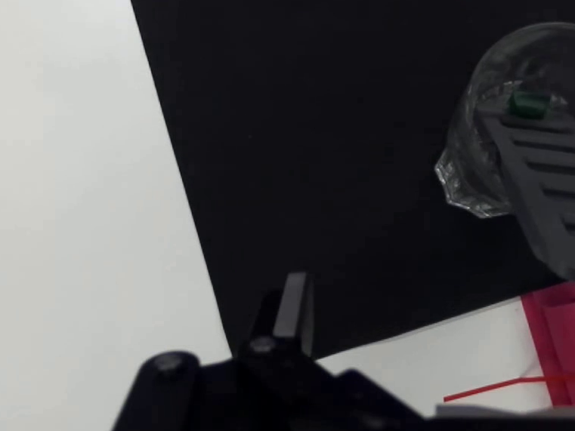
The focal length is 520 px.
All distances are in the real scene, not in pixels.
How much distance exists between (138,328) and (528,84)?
0.264 meters

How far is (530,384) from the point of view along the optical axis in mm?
306

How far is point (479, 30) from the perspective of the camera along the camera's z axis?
1.102ft

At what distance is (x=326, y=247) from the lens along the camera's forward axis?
0.328 m

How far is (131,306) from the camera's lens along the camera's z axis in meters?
0.337

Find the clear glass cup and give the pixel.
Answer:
(467, 177)

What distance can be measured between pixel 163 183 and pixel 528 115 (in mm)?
227

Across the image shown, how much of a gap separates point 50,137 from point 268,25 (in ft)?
0.522

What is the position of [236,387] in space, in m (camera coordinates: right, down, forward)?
(-0.011, 0.037, 0.112)

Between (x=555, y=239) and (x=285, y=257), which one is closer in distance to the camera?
(x=555, y=239)

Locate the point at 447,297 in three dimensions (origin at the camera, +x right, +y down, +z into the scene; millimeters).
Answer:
(101, 51, 315)

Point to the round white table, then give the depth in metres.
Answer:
[25,185], 0.354 metres

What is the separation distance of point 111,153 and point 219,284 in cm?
11.1

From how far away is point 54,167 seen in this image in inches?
13.91

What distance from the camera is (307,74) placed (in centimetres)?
34.4

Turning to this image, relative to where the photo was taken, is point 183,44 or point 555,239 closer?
point 555,239

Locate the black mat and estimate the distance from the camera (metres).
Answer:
[327,110], 0.340 metres

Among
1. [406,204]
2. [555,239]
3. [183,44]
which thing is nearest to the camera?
[555,239]

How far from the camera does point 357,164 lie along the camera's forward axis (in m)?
0.333

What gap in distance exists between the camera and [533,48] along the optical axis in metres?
0.210
